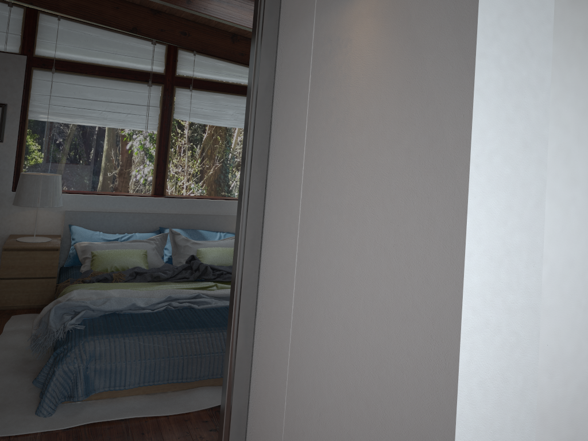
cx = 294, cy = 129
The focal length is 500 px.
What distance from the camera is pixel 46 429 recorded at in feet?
7.92

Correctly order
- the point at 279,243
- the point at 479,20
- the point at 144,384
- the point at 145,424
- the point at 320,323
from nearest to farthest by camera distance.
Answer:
the point at 479,20, the point at 320,323, the point at 279,243, the point at 145,424, the point at 144,384

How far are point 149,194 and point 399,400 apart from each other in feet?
15.8

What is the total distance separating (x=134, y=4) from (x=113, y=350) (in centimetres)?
367

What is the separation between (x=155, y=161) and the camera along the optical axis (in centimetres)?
533

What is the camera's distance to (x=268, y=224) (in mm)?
1375

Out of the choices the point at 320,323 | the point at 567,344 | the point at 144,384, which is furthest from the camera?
the point at 144,384

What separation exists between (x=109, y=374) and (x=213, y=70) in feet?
11.5

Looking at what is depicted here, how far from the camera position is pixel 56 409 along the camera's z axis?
2583 millimetres

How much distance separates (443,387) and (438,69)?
1.54 ft

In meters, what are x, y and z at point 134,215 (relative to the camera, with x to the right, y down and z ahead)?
(-1.62, 0.87, 5.07)

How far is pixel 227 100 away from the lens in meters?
5.67

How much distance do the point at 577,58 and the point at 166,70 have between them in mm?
4448

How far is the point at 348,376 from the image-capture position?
943 millimetres

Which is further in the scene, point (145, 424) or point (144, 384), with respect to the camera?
point (144, 384)

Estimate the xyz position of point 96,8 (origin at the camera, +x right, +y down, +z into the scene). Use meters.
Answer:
(-2.04, -1.25, 5.17)

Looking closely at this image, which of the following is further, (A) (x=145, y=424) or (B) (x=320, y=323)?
(A) (x=145, y=424)

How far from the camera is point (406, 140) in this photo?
2.79ft

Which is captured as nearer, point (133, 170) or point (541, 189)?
point (541, 189)

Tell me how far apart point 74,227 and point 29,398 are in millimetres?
2226

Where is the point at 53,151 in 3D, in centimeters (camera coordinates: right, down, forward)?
(-238, 22, 494)

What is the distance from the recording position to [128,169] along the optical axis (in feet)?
17.2

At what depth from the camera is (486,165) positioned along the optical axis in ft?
2.38
